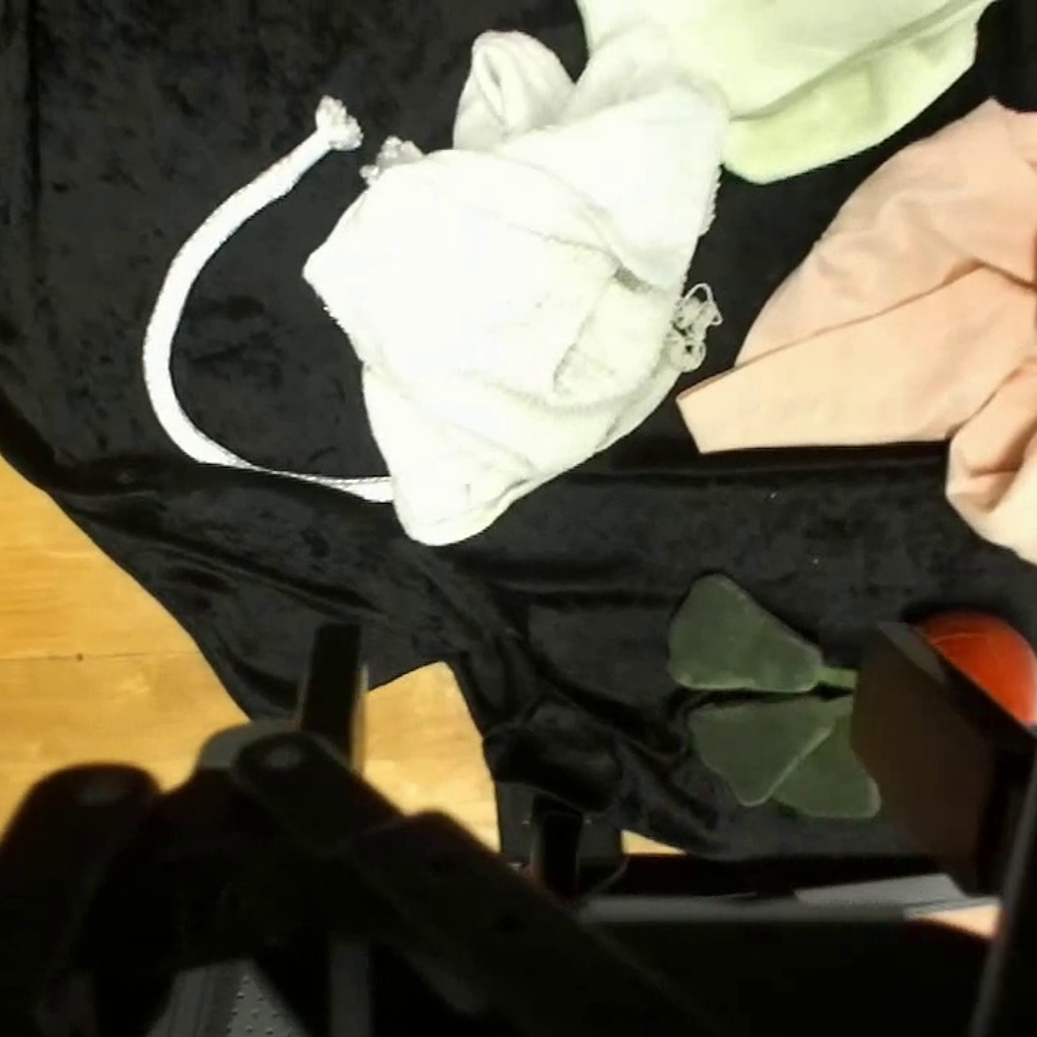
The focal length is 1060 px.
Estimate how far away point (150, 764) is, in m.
0.691
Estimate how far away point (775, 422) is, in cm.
53.9
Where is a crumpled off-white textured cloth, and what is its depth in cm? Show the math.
Position in the image: (514, 310)
Edge pixels: (367, 417), (712, 81)
Apparent size = sqrt((712 - 367)^2 + (417 - 81)^2) = 482 px
Physical size: about 22.4 cm
Depth = focal length * physical size / apparent size = 1060 * 22.4 / 482 = 49.3 cm
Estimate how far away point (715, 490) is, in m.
0.559
